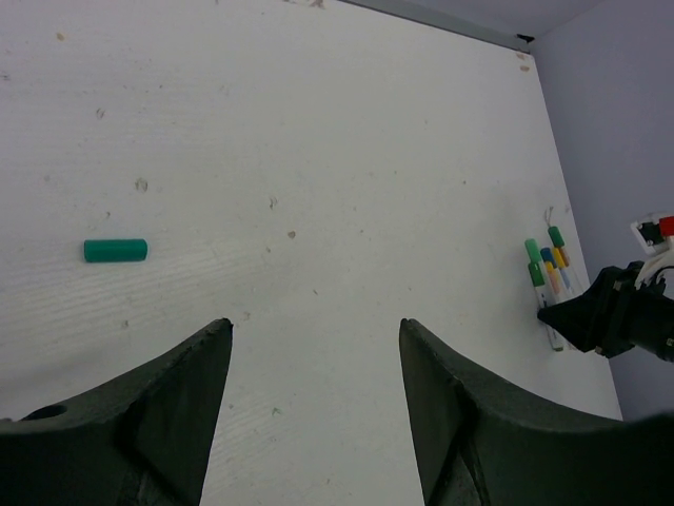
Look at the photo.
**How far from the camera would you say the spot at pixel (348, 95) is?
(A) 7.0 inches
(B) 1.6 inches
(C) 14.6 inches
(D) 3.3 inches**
C

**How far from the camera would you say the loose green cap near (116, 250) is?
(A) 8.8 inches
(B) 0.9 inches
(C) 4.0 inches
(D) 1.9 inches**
A

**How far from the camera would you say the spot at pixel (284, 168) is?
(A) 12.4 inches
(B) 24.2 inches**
A

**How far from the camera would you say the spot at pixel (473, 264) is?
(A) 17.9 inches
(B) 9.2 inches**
A

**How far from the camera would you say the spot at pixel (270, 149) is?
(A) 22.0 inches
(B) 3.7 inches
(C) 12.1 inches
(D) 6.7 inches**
C

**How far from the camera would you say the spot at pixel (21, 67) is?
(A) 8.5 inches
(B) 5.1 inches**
A

